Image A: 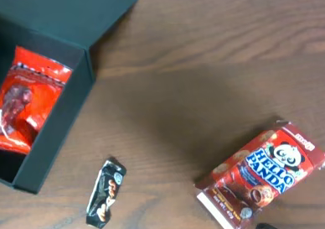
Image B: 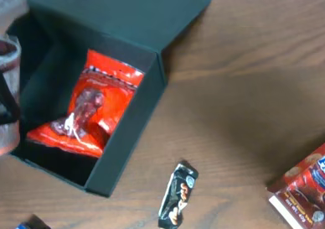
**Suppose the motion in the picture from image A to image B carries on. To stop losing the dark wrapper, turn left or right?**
right

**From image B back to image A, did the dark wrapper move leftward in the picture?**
yes

